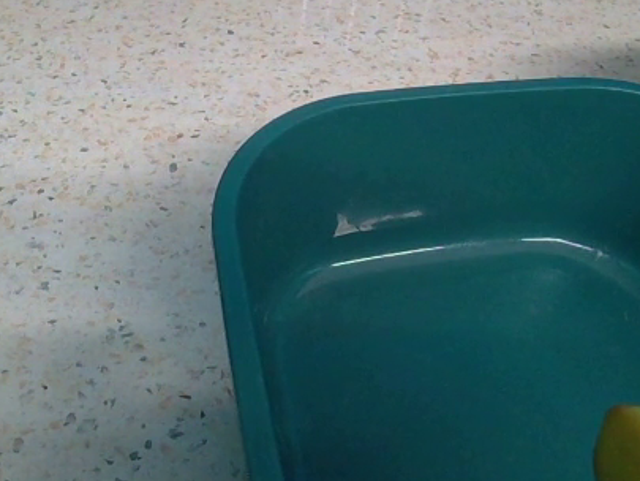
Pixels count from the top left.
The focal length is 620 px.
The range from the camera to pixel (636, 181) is 207 mm.
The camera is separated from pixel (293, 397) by 179 mm.
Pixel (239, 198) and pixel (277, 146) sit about 23 mm from each other.
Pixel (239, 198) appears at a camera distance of 146 mm.
